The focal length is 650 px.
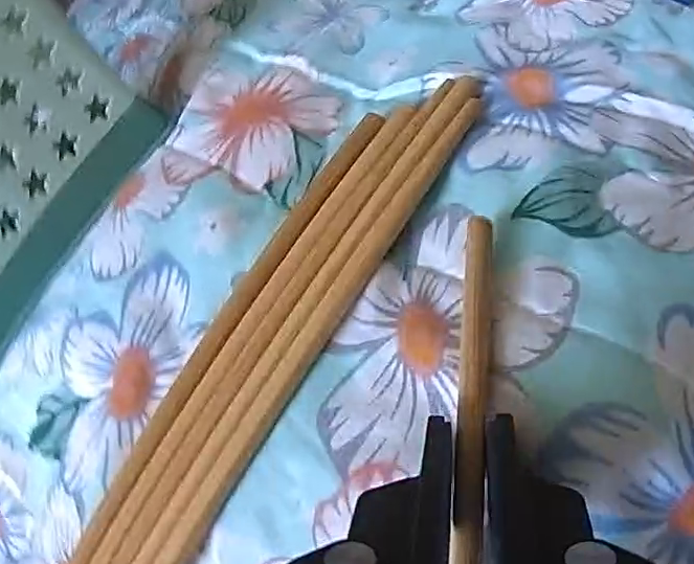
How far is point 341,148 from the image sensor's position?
0.624ft

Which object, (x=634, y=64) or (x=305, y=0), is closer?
(x=634, y=64)

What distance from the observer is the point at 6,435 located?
200 mm

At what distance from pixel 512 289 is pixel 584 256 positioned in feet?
0.06

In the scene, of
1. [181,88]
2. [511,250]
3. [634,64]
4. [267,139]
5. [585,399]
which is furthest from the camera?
[181,88]

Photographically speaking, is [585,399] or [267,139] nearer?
[585,399]

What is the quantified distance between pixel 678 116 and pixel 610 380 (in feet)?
0.27

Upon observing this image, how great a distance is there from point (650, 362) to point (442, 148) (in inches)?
3.30

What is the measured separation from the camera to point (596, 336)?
12.6cm

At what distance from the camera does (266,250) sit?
0.591 ft

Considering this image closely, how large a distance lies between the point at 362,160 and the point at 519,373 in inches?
3.27

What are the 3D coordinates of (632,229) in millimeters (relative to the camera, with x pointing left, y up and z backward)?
(-66, 12, -139)

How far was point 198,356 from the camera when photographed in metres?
0.17

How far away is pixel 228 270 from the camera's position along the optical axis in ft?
0.61

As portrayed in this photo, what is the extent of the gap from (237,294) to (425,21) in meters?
0.13

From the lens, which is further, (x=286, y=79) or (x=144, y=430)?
(x=286, y=79)

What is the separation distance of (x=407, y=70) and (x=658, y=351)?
0.13m

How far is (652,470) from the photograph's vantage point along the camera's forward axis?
0.353 feet

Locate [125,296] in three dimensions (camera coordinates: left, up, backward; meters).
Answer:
(0.071, -0.005, -0.198)

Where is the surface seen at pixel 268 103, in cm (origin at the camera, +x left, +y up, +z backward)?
(2.9, 6.3, -22.3)

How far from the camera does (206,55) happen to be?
0.26m

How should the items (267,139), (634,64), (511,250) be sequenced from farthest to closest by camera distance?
(267,139)
(634,64)
(511,250)

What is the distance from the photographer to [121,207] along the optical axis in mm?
217
